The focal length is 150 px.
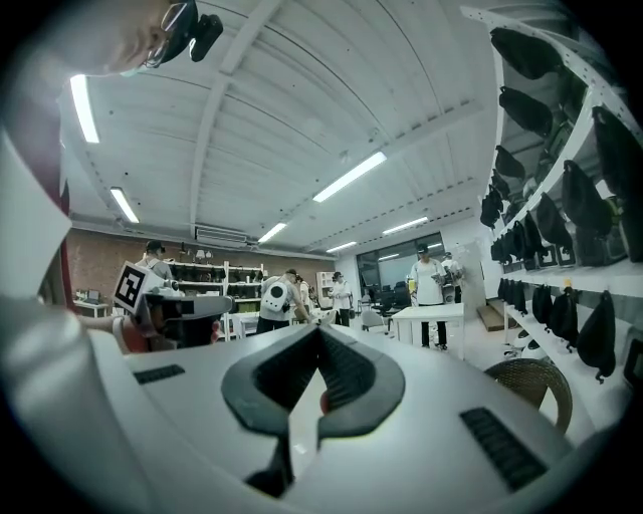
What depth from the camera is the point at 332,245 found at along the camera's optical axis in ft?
16.650

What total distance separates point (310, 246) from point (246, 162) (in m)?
3.773

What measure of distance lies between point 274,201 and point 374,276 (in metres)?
4.173

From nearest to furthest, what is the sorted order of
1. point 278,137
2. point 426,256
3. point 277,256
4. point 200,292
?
point 278,137 < point 426,256 < point 200,292 < point 277,256

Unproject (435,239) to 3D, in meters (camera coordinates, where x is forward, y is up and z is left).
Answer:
(4.307, 0.391, -3.796)

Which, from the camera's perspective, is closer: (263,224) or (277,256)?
(263,224)

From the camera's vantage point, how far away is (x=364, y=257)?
17.995 ft

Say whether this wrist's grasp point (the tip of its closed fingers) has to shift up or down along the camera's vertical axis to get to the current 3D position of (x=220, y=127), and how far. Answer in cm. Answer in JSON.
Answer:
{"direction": "up", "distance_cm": 144.5}

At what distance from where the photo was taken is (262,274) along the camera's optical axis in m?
4.091

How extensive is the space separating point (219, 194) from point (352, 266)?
454.4 cm

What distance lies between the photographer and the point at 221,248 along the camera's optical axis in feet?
13.074

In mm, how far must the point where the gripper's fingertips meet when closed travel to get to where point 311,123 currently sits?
1618

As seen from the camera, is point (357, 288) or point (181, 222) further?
point (357, 288)

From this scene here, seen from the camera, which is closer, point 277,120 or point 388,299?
point 277,120

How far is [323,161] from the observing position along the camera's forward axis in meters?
1.967

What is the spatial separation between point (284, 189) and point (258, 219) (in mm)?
1300

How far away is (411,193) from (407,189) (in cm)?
22.5

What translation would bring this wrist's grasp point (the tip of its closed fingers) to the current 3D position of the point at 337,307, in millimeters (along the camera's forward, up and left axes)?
(3262, -1259, -381)

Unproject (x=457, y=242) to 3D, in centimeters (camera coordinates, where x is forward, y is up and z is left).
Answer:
(361.0, 26.2, -408.3)

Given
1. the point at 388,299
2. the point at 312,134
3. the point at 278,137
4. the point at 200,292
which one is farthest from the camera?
the point at 388,299

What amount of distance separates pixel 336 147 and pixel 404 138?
89.4cm

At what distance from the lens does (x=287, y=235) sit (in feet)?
14.955

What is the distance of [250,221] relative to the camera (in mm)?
3466

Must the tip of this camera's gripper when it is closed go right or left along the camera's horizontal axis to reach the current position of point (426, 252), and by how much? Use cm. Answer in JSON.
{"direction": "right", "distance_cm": 154.8}

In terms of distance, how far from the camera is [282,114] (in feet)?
4.123

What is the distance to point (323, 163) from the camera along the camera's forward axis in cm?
200.4

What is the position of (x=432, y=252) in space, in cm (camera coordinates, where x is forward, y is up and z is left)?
(435.5, -4.2, -369.9)
